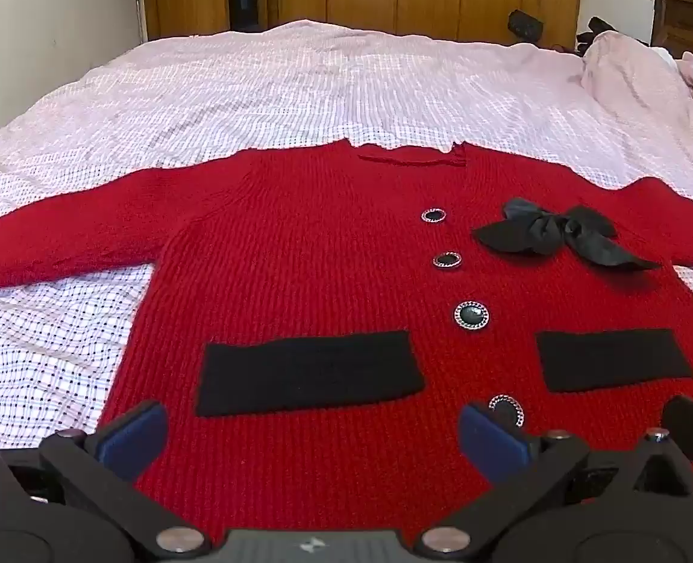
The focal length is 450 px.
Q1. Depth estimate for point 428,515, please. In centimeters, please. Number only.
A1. 18.7

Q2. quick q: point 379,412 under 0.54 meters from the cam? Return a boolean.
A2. true

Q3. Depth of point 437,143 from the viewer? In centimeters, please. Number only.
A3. 56.1

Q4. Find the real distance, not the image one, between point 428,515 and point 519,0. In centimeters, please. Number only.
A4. 296.9

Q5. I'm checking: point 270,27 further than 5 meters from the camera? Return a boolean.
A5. false

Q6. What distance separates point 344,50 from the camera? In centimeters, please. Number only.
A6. 106.1

